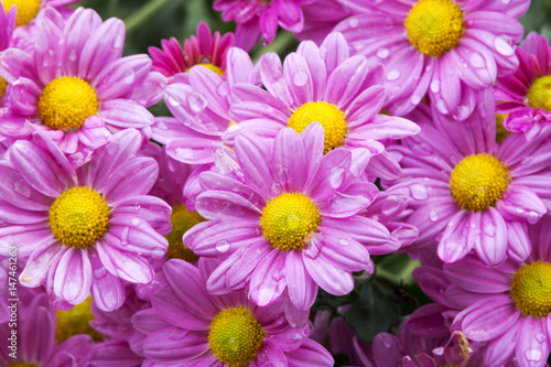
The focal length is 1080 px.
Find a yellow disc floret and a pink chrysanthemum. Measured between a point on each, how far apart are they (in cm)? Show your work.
Yellow disc floret: pixel (78, 217), depth ≈ 27.4 cm
Pink chrysanthemum: pixel (285, 222), depth ≈ 25.9 cm
Gap across the image ≈ 5.3 cm
Depth gap = 27.4 - 25.9 = 1.5 cm
Total distance = sqrt(gap across the image^2 + depth gap^2) = sqrt(5.3^2 + 1.5^2) = 5.5 cm
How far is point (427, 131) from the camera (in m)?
0.28
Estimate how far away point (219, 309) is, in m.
0.28
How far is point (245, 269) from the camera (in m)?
0.26
